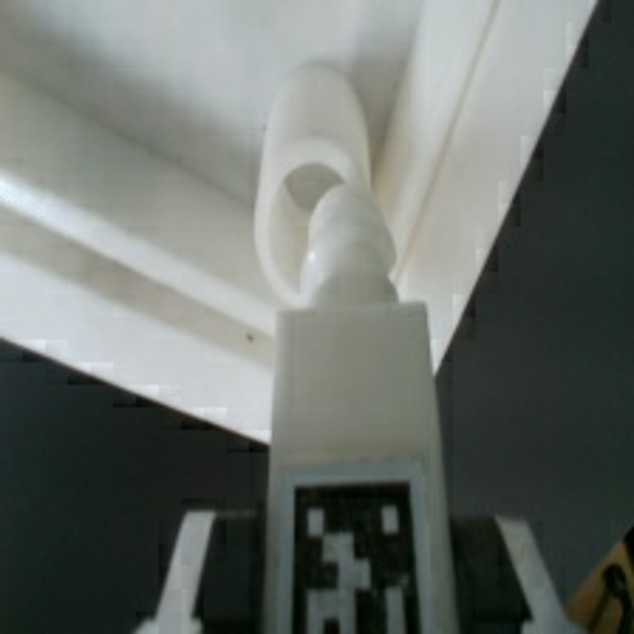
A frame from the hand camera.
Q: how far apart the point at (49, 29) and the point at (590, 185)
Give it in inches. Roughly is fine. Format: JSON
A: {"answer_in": 7}
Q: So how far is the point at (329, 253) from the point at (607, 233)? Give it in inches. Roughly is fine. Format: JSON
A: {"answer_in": 5}
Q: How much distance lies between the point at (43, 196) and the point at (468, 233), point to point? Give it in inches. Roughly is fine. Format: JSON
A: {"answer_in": 5}
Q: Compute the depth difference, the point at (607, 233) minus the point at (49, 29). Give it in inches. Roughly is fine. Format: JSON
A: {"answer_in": 1}
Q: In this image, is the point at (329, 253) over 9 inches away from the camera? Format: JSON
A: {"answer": false}
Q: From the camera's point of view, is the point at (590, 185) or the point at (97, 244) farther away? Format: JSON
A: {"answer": "point at (590, 185)"}
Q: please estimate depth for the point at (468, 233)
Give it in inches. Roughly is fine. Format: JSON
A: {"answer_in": 5}
